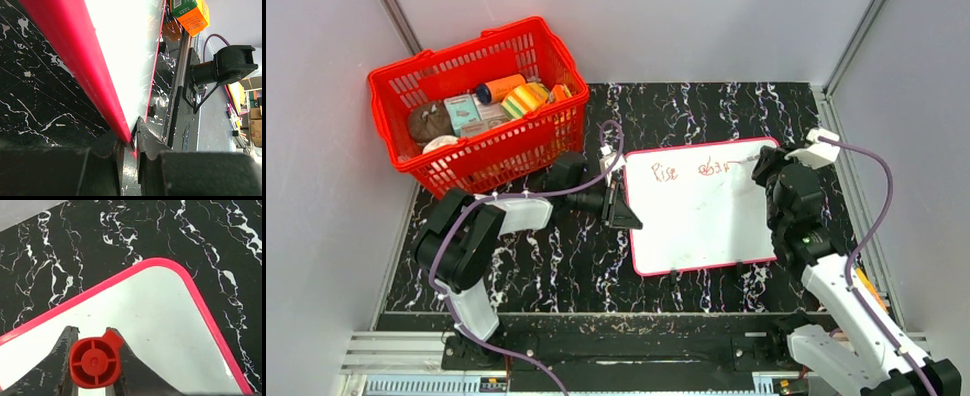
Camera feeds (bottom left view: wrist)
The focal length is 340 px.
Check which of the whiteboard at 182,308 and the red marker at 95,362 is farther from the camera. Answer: The whiteboard
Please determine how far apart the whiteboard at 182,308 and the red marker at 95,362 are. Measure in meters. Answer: Roughly 0.14 meters
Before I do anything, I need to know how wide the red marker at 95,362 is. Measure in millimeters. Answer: Roughly 15 millimeters
